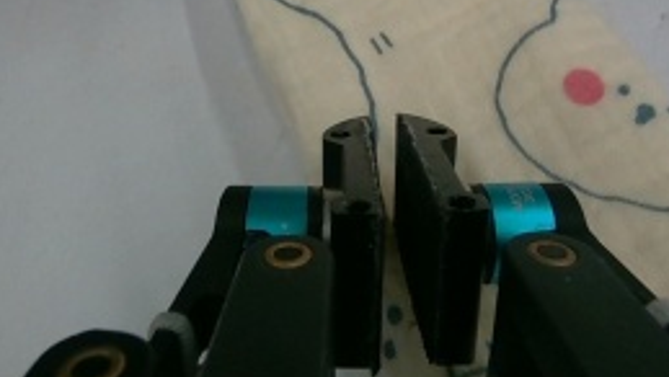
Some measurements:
What is the distance between the camera and the surface at x=520, y=373? Report lengths in cm.
Answer:
6.9 centimeters
What is the distance between the camera and the surface at x=383, y=161? Report lengths in cm.
Answer:
11.2 centimeters
What is the distance between the camera and the surface at x=373, y=298? Report lengths in cm.
Answer:
7.8 centimeters
What is the distance between the camera and the surface at x=45, y=19? Report lengths in cm.
Answer:
17.6 centimeters
What is the distance between the camera and the surface at x=293, y=3? Report lengths in cm.
Answer:
14.7 centimeters
What is the distance between the camera and the surface at x=419, y=269? Report lengths in cm.
Answer:
8.7 centimeters
